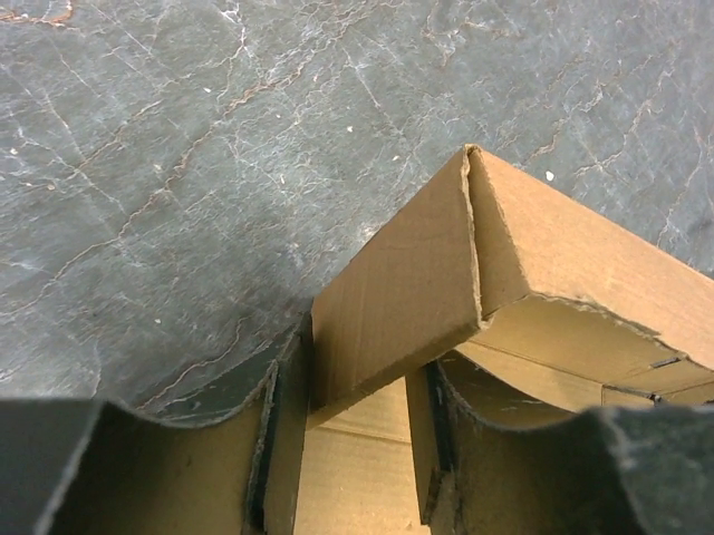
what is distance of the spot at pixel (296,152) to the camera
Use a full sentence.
The camera sees the spot at pixel (296,152) at a depth of 18.5 centimeters.

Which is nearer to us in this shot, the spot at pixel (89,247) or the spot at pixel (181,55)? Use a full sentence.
Measured from the camera, the closer of the spot at pixel (89,247) and the spot at pixel (181,55) is the spot at pixel (89,247).

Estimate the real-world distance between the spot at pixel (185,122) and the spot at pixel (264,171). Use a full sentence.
The 3D distance between the spot at pixel (185,122) and the spot at pixel (264,171) comes to 3.4 centimeters.

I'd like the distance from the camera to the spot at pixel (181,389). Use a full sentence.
The distance between the lens and the spot at pixel (181,389) is 14.5 centimeters.

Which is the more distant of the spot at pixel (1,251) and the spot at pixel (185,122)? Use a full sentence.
For the spot at pixel (1,251) versus the spot at pixel (185,122), the deeper object is the spot at pixel (185,122).

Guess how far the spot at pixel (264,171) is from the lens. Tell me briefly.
The spot at pixel (264,171) sits 17.6 centimeters from the camera.

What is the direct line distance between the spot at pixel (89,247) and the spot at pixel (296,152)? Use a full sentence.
In the real scene, the spot at pixel (89,247) and the spot at pixel (296,152) are separated by 8.6 centimeters, point to point.

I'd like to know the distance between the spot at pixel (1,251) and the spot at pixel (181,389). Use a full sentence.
A string stretched from the spot at pixel (1,251) to the spot at pixel (181,389) would measure 6.8 centimeters.

